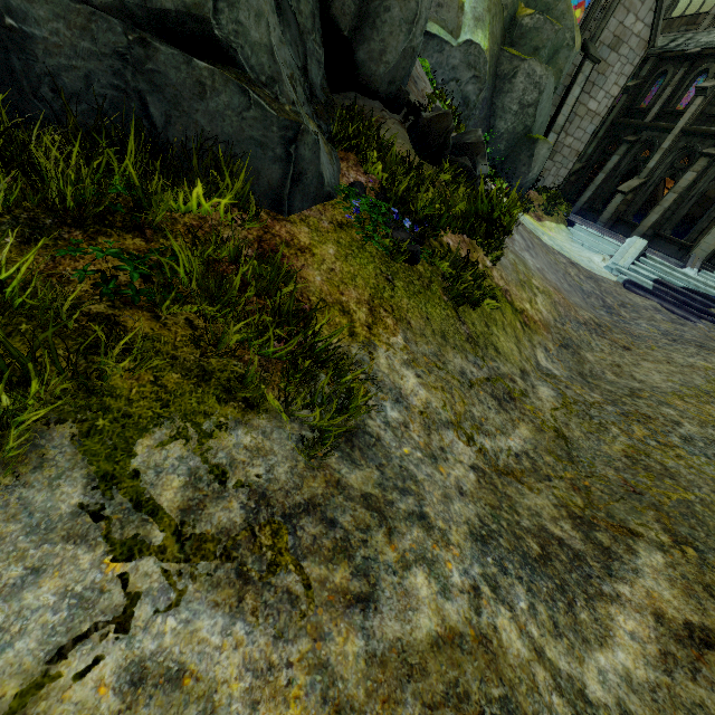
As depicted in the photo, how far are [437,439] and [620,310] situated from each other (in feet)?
31.0

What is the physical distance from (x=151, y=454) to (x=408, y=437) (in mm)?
1527

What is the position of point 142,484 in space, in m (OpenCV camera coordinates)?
(-0.81, 0.48, 1.34)

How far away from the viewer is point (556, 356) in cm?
545

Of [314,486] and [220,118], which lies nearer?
[314,486]

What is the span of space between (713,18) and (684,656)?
3210 centimetres

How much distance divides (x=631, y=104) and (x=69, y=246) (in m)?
31.1

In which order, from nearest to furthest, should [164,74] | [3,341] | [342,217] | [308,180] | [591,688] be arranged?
[3,341], [591,688], [164,74], [308,180], [342,217]

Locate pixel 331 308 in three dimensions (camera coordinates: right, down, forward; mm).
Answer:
(-209, -387, 2844)

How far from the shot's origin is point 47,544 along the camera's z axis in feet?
3.63

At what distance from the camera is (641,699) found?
65.4 inches

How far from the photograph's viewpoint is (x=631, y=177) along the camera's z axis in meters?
26.6

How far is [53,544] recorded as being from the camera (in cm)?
111

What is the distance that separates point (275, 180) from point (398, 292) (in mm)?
1519

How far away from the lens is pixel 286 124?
9.58 ft

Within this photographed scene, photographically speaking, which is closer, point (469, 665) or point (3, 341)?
point (3, 341)

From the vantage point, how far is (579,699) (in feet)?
4.97

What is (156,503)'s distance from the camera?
4.32 feet

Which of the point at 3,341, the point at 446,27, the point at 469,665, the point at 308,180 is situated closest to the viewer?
the point at 3,341

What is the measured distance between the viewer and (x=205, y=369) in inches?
72.4

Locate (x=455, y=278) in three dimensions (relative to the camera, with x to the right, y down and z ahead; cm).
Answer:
(112, -90, 410)

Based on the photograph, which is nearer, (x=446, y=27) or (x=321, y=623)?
(x=321, y=623)

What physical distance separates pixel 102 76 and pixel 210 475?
2961mm
